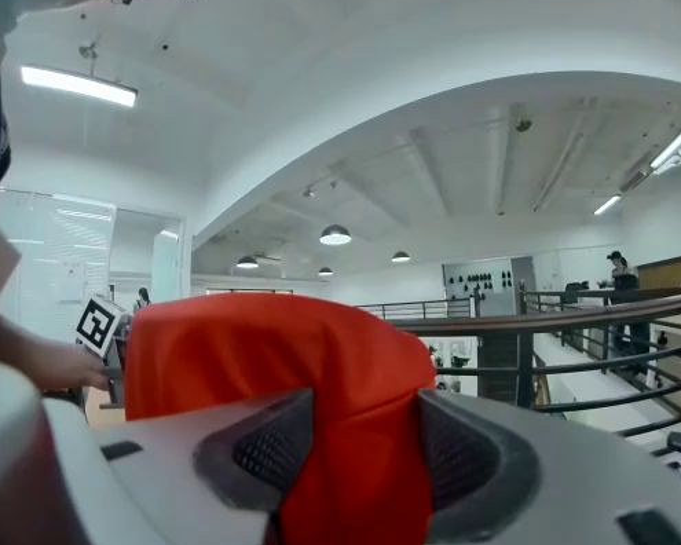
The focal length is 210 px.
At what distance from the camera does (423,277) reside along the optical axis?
665.9 cm

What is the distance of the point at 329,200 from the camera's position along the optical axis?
17.014ft

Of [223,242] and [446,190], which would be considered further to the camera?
[223,242]

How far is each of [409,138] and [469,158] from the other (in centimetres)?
151.9

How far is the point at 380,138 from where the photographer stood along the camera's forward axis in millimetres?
1325

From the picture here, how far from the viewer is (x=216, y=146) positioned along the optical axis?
9.761 ft

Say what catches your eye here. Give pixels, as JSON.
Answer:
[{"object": "garment", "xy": [256, 350]}]

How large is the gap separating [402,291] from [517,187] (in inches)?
183.07

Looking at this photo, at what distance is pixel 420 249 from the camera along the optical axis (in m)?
6.666

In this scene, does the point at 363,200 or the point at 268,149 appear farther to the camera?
the point at 363,200

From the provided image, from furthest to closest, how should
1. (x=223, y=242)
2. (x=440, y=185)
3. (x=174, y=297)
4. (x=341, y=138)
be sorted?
1. (x=223, y=242)
2. (x=440, y=185)
3. (x=174, y=297)
4. (x=341, y=138)

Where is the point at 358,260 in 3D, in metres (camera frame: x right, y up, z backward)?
(0.640, 0.425, -7.446)

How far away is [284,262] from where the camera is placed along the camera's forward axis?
21.703 ft

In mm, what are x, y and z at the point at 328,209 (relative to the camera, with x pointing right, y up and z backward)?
(-353, 1734, -5681)

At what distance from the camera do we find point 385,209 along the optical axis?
5.747m

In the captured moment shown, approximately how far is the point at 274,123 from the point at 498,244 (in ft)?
21.888

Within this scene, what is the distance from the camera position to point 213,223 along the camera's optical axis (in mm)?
2532

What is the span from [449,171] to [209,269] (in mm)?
6937
